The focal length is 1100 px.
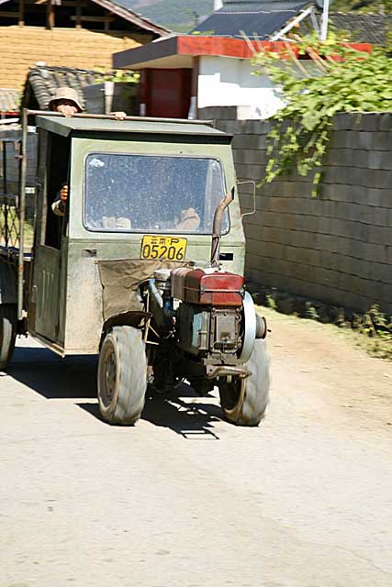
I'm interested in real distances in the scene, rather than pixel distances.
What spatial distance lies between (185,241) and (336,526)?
10.2 feet

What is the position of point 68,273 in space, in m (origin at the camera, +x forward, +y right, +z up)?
(8.06, -0.94, 0.15)

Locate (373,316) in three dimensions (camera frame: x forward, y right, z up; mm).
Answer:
(11508, 1861, -246)

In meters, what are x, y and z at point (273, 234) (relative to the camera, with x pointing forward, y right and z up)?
(14.00, 0.99, 0.76)

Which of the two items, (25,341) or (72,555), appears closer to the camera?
(72,555)

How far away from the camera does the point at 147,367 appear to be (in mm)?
7750

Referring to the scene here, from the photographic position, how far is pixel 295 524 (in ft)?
18.8

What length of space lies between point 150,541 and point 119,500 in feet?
2.34

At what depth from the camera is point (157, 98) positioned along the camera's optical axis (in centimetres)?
1900

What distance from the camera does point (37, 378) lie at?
9508mm

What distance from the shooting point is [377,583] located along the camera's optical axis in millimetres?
4934

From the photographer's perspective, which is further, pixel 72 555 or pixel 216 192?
pixel 216 192

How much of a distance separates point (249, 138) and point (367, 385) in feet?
19.0

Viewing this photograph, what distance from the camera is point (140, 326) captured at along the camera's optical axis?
25.6 feet

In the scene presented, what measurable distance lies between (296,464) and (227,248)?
208 centimetres

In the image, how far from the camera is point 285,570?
5.04 m

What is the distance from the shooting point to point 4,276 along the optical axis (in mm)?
9445

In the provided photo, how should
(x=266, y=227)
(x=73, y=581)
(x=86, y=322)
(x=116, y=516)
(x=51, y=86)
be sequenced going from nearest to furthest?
(x=73, y=581) < (x=116, y=516) < (x=86, y=322) < (x=266, y=227) < (x=51, y=86)

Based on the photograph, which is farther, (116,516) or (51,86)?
(51,86)

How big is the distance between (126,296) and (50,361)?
8.54ft

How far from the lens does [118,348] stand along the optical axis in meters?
7.48

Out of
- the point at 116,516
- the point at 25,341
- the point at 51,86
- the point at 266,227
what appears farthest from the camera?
the point at 51,86

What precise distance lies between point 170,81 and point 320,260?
6670 mm
